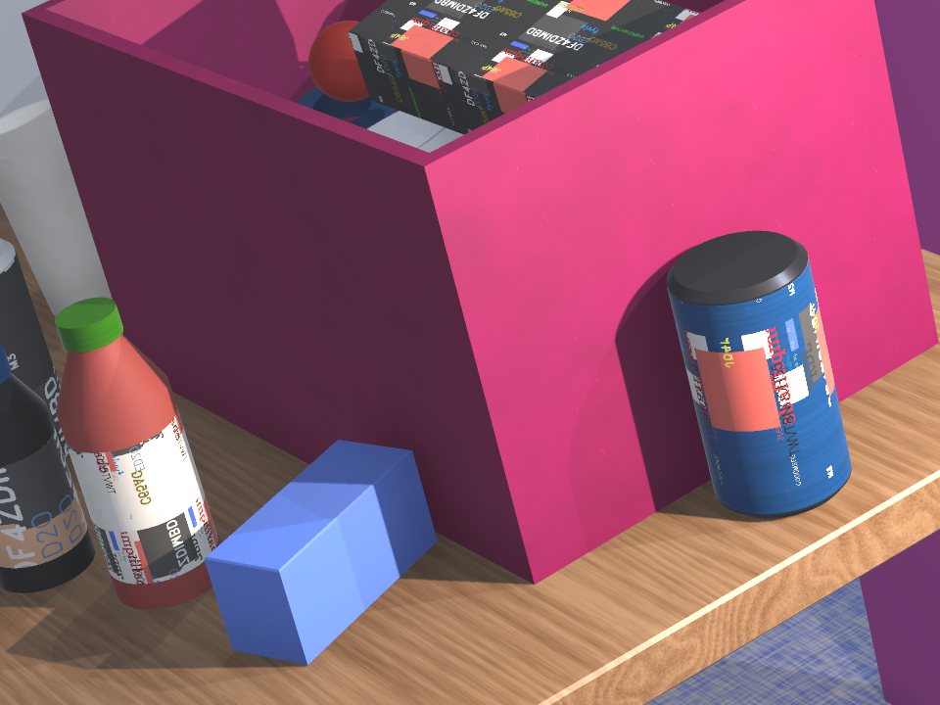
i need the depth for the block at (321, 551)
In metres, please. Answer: 1.51 m
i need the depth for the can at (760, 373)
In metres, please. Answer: 1.49 m
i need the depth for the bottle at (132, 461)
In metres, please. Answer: 1.55 m
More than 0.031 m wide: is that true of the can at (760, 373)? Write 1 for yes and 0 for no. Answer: 1
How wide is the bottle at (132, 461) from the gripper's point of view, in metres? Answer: 0.06 m
